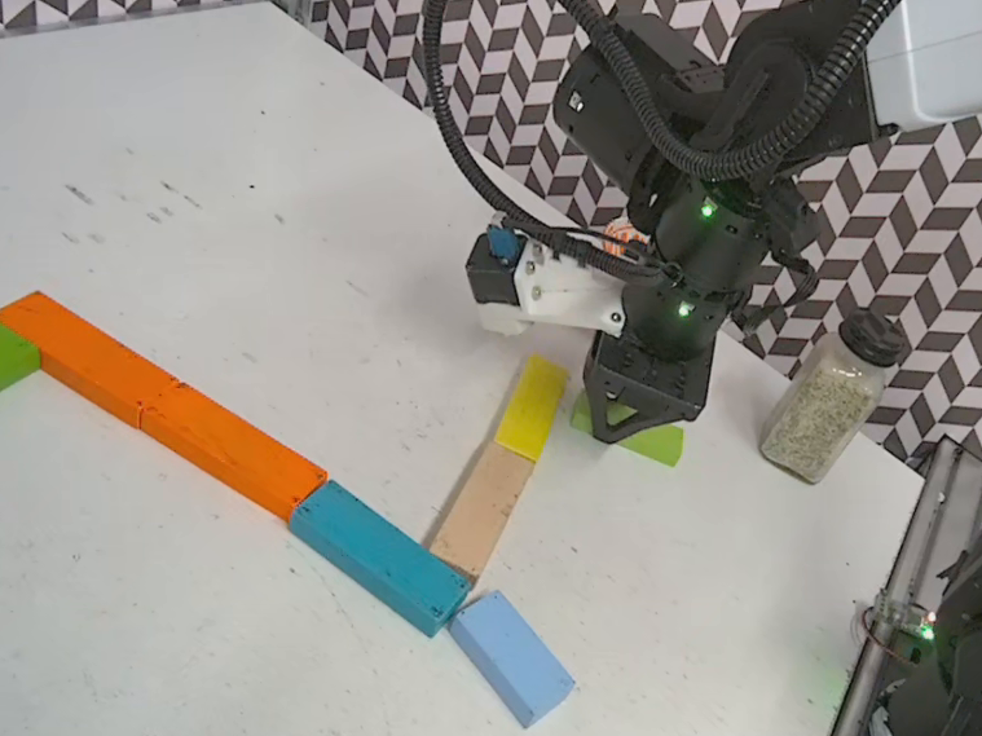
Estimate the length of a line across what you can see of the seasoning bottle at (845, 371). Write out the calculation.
Actual size ≈ 11.8 cm
Edge pixels: (787, 470), (881, 312)
Size in the image = √((881 - 787)² + (470 - 312)²) = 184 px
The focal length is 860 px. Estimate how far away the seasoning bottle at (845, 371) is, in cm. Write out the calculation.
Depth = focal length × actual size / size in the image = 860 × 11.8 / 184 = 55.2 cm
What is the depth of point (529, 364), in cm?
57.5
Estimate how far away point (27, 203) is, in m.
0.511
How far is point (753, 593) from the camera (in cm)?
52.3
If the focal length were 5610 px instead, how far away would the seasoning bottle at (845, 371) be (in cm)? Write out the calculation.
Depth = focal length × actual size / size in the image = 5610 × 11.8 / 184 = 359.8 cm
